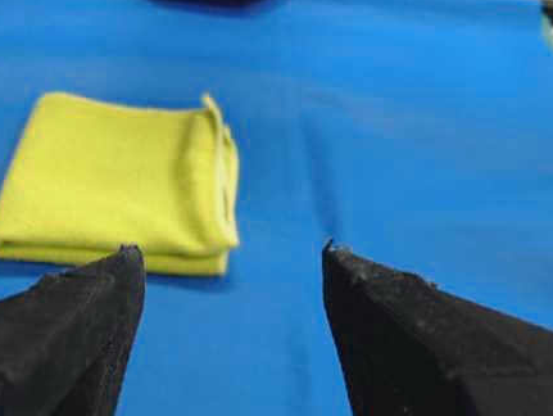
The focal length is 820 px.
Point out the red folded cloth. The folded cloth is yellow, not red.
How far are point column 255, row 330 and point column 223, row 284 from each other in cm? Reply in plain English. Point column 255, row 330 and point column 223, row 284 sit about 3.9 cm from each other.
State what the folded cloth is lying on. The folded cloth is lying on a blue surface.
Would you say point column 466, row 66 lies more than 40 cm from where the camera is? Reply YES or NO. YES
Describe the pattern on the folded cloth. Plain, with no pattern.
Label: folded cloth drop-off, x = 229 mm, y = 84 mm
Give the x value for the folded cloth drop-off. The x value for the folded cloth drop-off is 229 mm.
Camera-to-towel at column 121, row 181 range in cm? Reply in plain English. The z-distance from the camera to the towel at column 121, row 181 is 51.4 cm.
